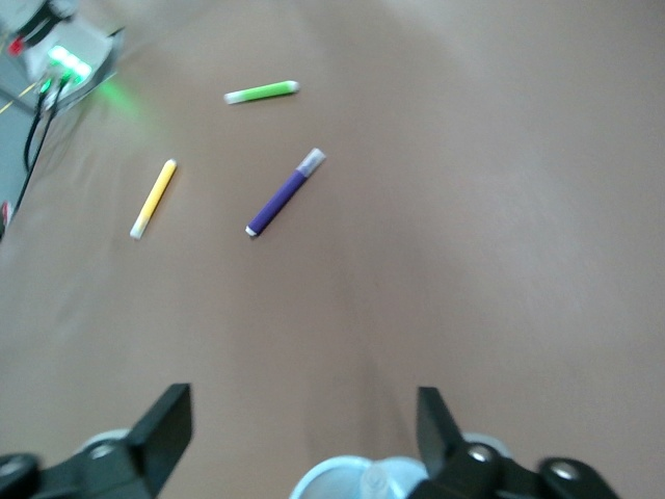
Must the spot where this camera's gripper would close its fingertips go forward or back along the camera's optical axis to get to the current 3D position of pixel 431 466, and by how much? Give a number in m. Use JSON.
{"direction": "back", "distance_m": 0.038}

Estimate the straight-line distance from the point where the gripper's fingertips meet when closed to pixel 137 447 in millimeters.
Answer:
68

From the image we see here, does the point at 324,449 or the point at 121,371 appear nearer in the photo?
the point at 324,449

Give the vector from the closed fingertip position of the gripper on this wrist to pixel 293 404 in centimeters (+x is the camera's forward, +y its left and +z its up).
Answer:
(21.8, 2.9, -8.6)

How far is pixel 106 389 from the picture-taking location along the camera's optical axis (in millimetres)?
513

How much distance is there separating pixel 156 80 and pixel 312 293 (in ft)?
2.03

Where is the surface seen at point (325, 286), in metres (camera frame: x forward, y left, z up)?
(0.415, 0.010, -0.036)

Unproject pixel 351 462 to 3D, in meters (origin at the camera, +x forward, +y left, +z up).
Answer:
(0.248, -0.010, -0.131)

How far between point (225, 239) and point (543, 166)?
0.37 m

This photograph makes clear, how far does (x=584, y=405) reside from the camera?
0.28 m

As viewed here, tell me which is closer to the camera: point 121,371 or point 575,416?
point 575,416

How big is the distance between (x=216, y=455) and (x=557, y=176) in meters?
0.41

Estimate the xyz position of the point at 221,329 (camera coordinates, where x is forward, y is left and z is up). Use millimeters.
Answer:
(459, 129, -89)

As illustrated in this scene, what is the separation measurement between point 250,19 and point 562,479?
788 millimetres

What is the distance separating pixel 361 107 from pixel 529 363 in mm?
341

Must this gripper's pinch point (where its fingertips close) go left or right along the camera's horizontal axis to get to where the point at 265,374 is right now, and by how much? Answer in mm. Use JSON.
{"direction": "left", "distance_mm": 60}

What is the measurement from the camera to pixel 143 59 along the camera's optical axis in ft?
2.79

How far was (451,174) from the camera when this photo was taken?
1.299 ft

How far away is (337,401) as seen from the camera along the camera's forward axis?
1.188 feet

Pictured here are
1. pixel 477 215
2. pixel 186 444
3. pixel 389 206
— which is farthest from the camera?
pixel 389 206

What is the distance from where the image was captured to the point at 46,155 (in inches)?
35.55

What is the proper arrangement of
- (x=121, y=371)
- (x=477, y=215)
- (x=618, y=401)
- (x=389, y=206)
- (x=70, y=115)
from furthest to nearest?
(x=70, y=115) > (x=121, y=371) > (x=389, y=206) > (x=477, y=215) > (x=618, y=401)

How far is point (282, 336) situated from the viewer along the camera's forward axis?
1.367 ft

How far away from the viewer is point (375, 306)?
38.0 centimetres

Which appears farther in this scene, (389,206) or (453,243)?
(389,206)

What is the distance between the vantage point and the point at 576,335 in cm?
29.5

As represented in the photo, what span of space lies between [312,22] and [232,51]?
163mm
